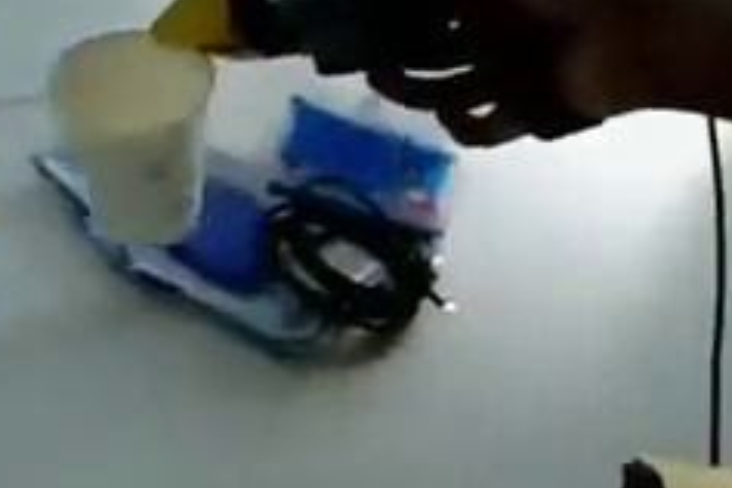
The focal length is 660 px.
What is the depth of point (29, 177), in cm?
44.3
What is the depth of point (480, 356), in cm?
38.4
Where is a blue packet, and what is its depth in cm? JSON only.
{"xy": [369, 149], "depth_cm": 48.4}
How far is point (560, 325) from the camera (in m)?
0.417
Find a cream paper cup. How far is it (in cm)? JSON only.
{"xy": [137, 134], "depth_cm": 27.0}
